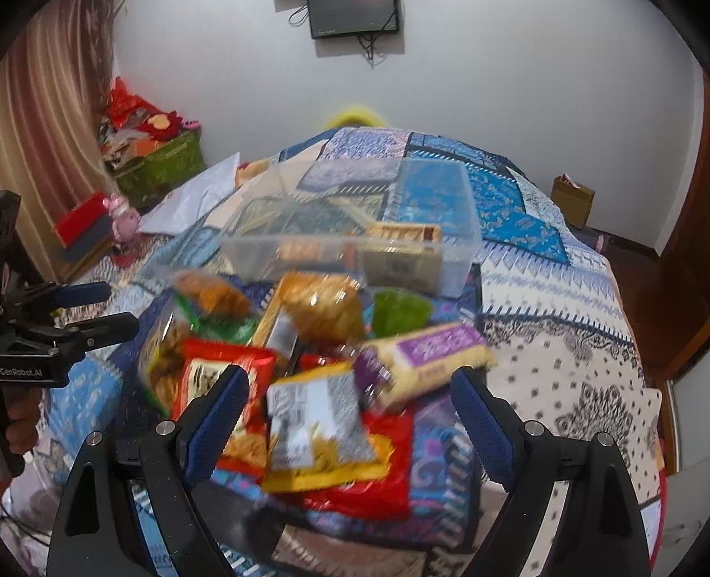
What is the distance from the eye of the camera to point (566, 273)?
0.933ft

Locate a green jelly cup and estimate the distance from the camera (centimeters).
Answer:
(399, 312), 21.9 centimeters

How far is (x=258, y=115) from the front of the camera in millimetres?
1284

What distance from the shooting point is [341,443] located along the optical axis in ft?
0.434

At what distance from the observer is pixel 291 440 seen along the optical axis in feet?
0.439

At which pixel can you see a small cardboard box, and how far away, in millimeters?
[571,201], 931 millimeters

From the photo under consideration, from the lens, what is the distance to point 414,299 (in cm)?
22.0

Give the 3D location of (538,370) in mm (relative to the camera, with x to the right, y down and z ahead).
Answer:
(146, 64, 183)

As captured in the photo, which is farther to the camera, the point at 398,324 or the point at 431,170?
the point at 431,170

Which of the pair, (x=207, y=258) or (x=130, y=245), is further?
(x=130, y=245)

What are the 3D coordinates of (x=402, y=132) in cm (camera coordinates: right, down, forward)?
(11.1, -36.1, 57.3)

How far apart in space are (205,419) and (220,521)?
0.428ft

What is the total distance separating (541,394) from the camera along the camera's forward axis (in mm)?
166

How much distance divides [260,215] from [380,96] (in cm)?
116.2

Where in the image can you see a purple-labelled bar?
[428,358]

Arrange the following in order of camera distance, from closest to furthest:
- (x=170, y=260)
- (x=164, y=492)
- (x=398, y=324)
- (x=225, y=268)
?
(x=164, y=492)
(x=398, y=324)
(x=225, y=268)
(x=170, y=260)

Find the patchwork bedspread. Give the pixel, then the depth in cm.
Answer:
(561, 315), 23.1 cm

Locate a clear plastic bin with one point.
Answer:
(356, 240)

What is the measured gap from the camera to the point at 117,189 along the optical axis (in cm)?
119.5

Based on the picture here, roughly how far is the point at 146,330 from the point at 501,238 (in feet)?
1.514

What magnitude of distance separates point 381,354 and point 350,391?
0.030m

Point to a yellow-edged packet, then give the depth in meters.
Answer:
(319, 428), 0.136 meters

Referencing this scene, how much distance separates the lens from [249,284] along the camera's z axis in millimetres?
323
